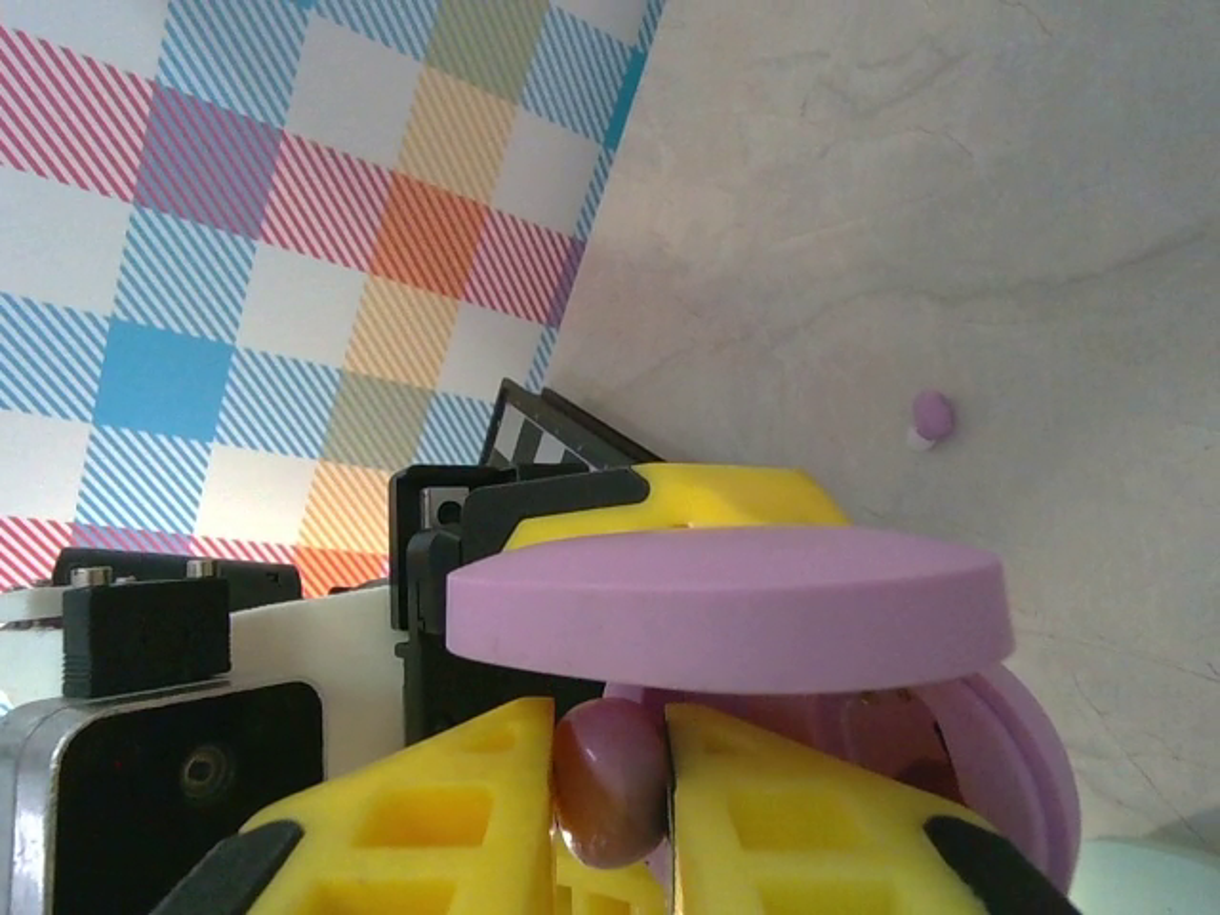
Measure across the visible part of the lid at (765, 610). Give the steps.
True size ≈ 5.2 cm
Opposite edges: (448, 610), (1005, 610)
Size in pixels = 1005 - 448 = 557 px
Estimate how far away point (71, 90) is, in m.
0.51
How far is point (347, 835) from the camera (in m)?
0.06
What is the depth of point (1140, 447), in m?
0.27
